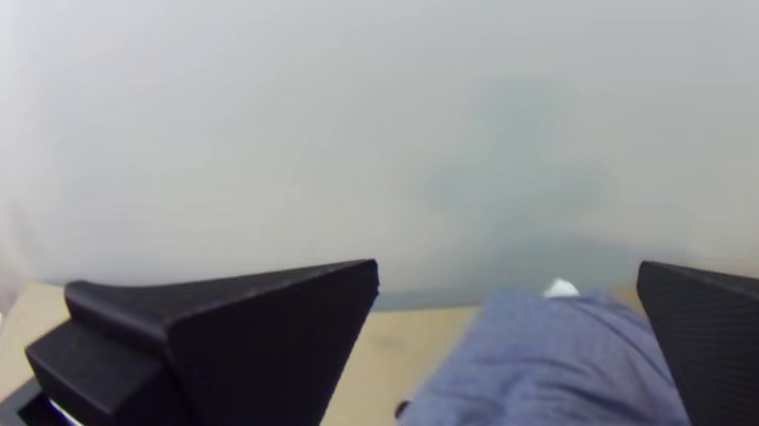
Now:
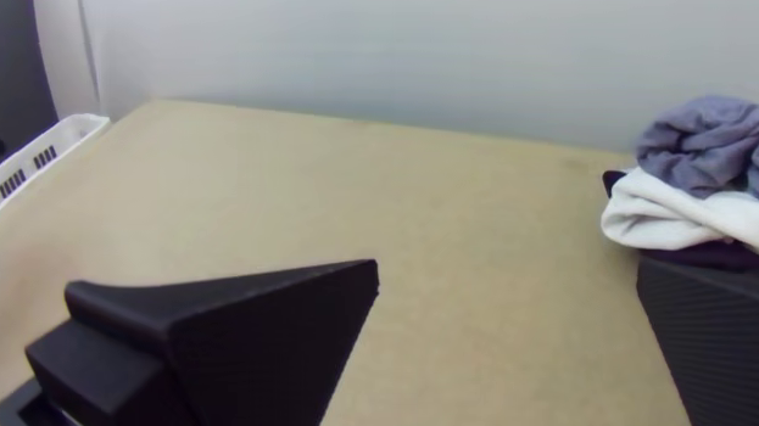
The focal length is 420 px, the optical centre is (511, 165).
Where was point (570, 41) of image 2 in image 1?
[350, 182]
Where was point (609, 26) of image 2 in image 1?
[391, 151]
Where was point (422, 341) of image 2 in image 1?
out of view
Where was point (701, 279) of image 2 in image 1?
on the gripper
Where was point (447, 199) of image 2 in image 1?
hidden
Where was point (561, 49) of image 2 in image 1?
[342, 192]
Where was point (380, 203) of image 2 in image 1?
out of view
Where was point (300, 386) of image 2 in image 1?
on the gripper
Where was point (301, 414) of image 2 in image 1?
on the gripper
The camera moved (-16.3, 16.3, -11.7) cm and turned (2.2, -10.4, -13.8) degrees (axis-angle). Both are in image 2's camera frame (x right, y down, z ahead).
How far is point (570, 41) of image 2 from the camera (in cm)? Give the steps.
In image 1: (350, 182)
Lens distortion: too large to triangulate
Estimated depth ≈ 52.5 cm
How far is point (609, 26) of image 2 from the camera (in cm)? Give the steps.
In image 1: (391, 151)
Lens distortion: too large to triangulate
Estimated depth ≈ 50.6 cm
